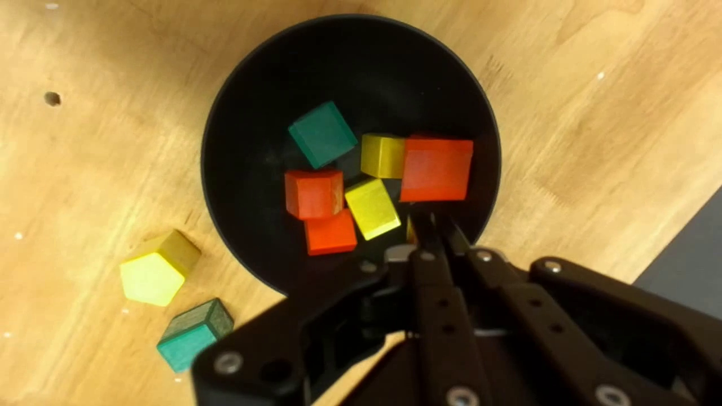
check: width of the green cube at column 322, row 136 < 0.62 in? No.
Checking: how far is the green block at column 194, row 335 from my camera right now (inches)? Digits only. 11.3
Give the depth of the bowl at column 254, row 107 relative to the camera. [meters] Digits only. 0.251
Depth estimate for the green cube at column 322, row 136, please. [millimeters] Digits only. 261
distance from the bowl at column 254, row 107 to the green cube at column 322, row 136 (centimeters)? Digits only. 4.5
